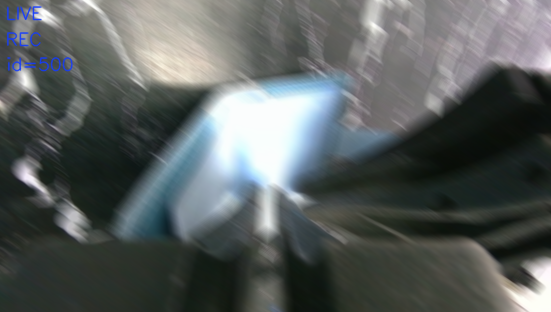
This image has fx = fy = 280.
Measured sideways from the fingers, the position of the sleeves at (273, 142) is 4mm to the right.
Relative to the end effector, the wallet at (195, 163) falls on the left.
